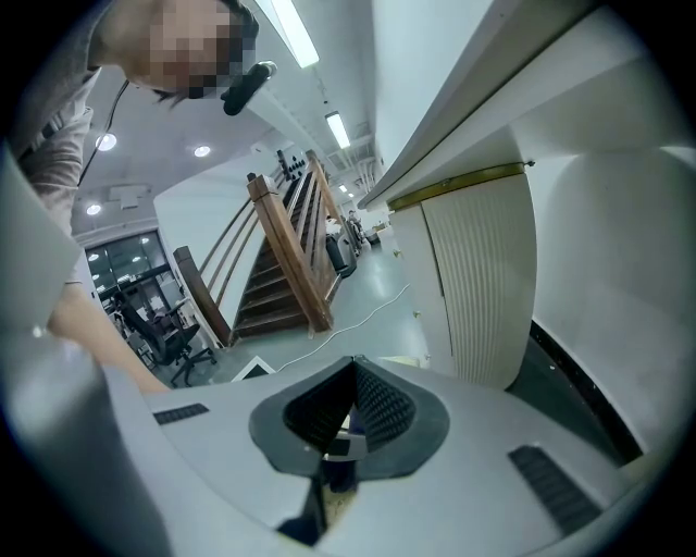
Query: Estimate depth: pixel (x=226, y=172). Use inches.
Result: Looks like 87.4 in.
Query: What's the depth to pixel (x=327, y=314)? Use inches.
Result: It's roughly 52.6 in from the lens.
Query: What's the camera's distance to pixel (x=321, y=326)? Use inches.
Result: About 51.8 in from the camera.
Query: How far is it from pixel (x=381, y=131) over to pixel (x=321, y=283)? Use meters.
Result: About 2.422 m apart.
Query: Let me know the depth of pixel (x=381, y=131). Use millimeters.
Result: The camera is 2023 mm from pixel (x=381, y=131).
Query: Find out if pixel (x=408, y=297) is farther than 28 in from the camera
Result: yes
